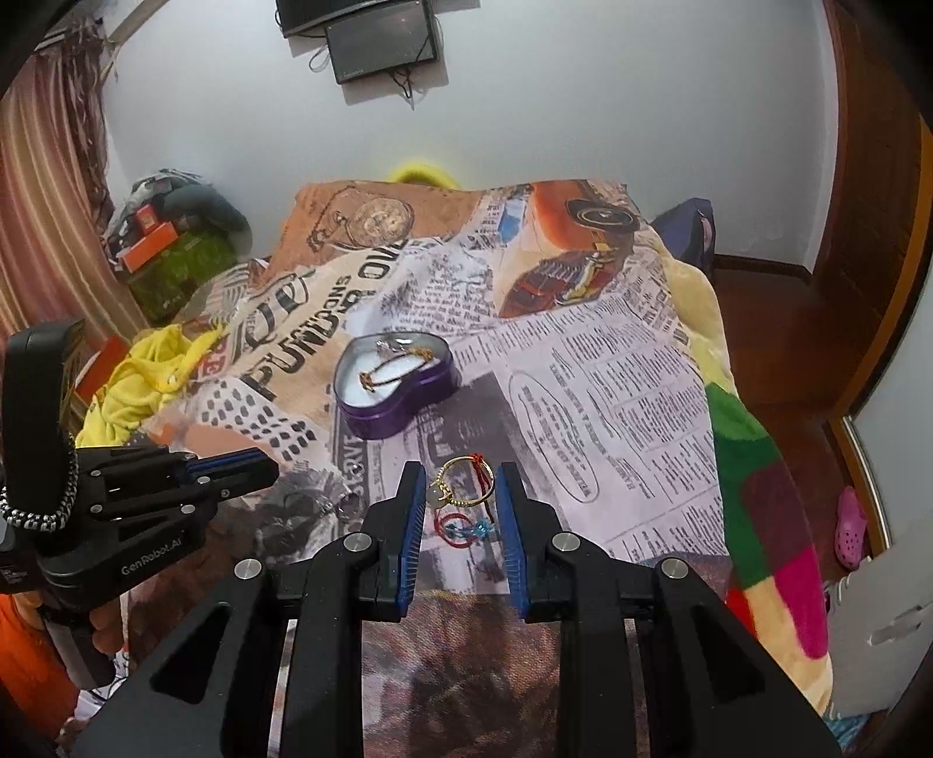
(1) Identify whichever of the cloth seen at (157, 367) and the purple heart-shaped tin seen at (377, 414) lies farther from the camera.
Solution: The cloth lies farther out.
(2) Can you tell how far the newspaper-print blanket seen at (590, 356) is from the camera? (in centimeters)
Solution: 29.3 cm, roughly.
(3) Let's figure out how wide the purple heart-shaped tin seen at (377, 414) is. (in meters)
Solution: Approximately 0.096 m.
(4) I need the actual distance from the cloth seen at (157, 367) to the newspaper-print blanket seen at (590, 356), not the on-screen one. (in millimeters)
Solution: About 736 mm, straight-line.
